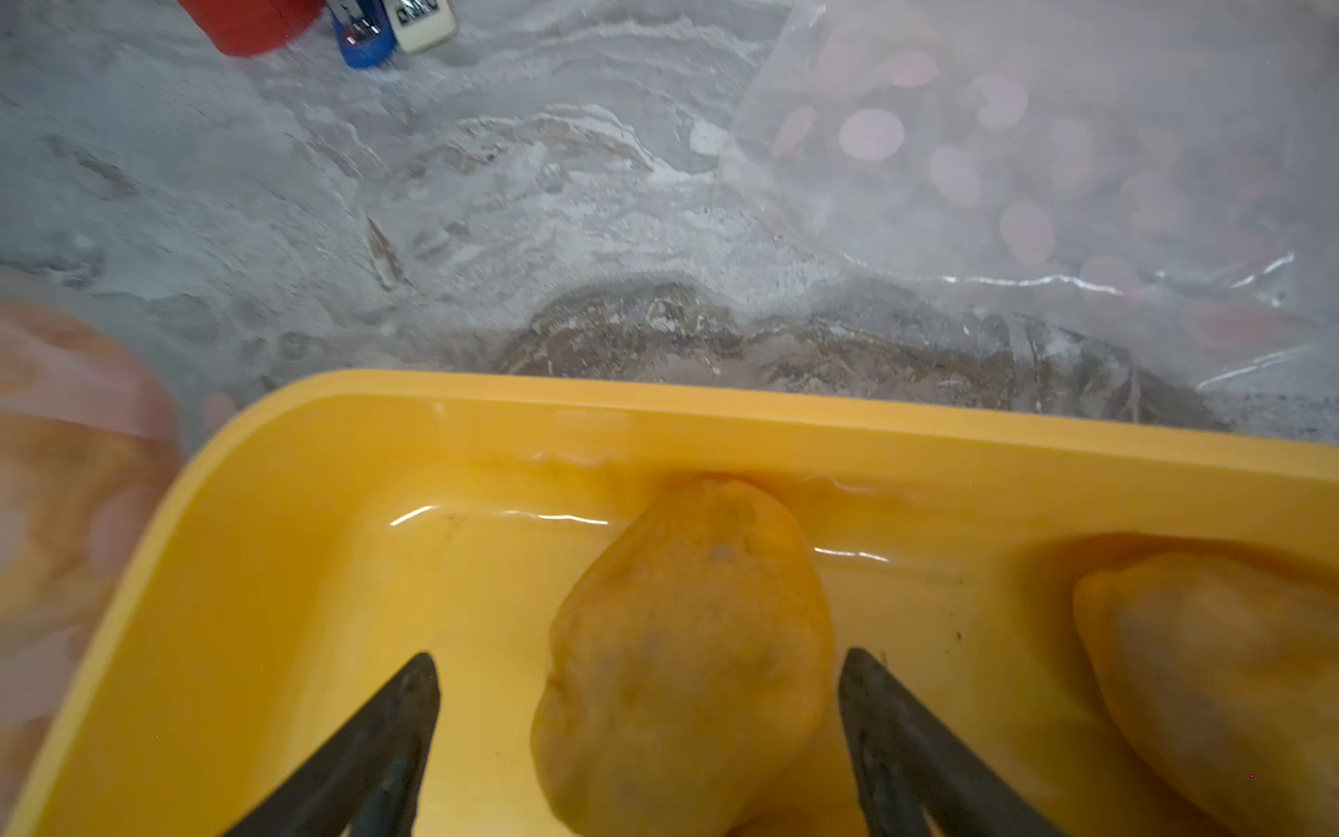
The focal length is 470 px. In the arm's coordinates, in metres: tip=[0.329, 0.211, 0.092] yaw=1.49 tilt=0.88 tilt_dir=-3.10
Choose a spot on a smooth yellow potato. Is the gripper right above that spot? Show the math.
Smooth yellow potato: pixel (685, 699)
Spot straight below the gripper: (655, 673)
Offset right in the image ~ 0.006 m
Offset up in the image ~ -0.005 m
Image right, in the arm's axes = (cos(yaw), sin(yaw)) = (cos(1.49), sin(1.49)) = (0.081, 0.997)
Image up, in the arm's axes = (-sin(yaw), cos(yaw)) = (-0.997, 0.081)
Move = offset right * image right + offset up * image up = 0.006 * (0.081, 0.997) + (-0.005) * (-0.997, 0.081) = (0.005, 0.006) m
Goal = tip + move = (0.329, 0.211) + (0.005, 0.006) = (0.334, 0.217) m
Distance to move = sqrt(0.005**2 + 0.006**2) = 0.008 m
Lined up (within 0.02 m)? 0.008 < 0.02, so yes
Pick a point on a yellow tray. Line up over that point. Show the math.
Yellow tray: pixel (392, 515)
Spot straight below the gripper: (655, 673)
Offset right in the image ~ -0.116 m
Offset up in the image ~ 0.048 m
Image right, in the arm's axes = (cos(yaw), sin(yaw)) = (cos(1.49), sin(1.49)) = (0.081, 0.997)
Image up, in the arm's axes = (-sin(yaw), cos(yaw)) = (-0.997, 0.081)
Move = offset right * image right + offset up * image up = -0.116 * (0.081, 0.997) + 0.048 * (-0.997, 0.081) = (-0.057, -0.112) m
Goal = tip + move = (0.329, 0.211) + (-0.057, -0.112) = (0.272, 0.099) m
Distance to move = sqrt((-0.057)**2 + (-0.112)**2) = 0.126 m
Lined up before moving (within 0.02 m)? 0.126 >= 0.02, so no
